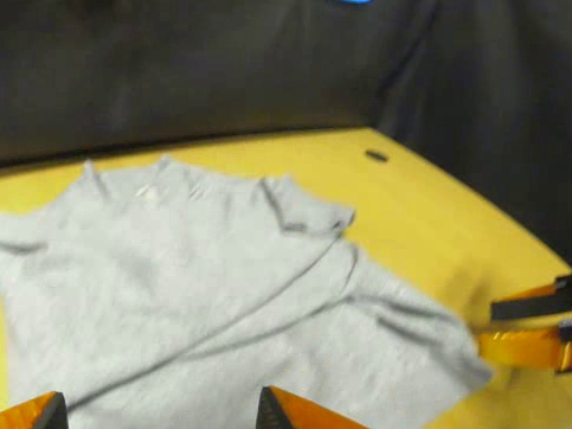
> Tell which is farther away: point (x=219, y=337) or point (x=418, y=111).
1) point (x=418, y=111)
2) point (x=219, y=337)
1
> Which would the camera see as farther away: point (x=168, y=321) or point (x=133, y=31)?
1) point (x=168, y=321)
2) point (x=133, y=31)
2
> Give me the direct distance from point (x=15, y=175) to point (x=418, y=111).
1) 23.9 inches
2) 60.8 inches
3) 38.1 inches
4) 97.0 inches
3
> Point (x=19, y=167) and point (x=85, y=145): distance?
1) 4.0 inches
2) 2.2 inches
1
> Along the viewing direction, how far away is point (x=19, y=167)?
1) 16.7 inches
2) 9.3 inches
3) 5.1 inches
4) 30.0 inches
1
